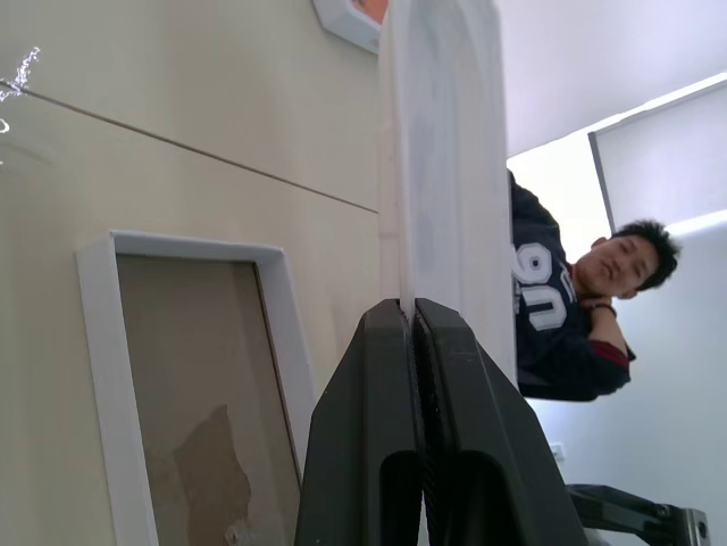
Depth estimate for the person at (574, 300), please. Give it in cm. Somewhere near 93.2 cm.
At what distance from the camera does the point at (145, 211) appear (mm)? That's 190 mm.
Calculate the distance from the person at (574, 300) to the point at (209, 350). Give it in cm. approx 89.6 cm
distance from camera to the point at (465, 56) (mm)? That's 168 mm.
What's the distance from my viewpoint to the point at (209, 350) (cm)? Roughly 19.6 cm.
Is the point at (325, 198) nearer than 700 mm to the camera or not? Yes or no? Yes
